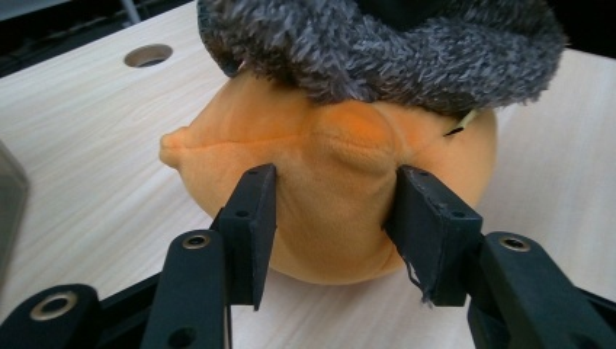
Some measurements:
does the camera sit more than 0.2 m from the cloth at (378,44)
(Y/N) N
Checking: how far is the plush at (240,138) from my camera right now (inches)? approx. 4.2 in
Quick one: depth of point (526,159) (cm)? approx. 21.4 cm
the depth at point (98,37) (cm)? approx. 179.0 cm
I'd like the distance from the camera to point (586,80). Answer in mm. approx. 273 mm
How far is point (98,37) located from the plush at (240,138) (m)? approx. 2.197 m
